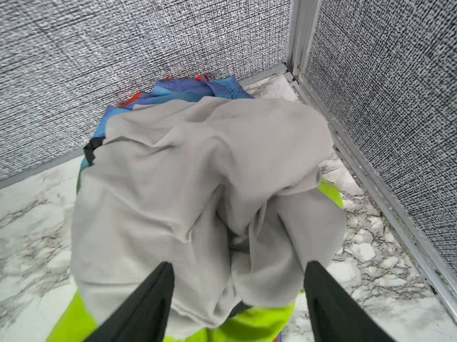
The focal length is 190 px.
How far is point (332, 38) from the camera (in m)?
0.346
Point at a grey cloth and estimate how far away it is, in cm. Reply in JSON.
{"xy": [199, 194], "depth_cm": 13.7}
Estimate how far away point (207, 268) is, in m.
0.145
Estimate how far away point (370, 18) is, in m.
0.268
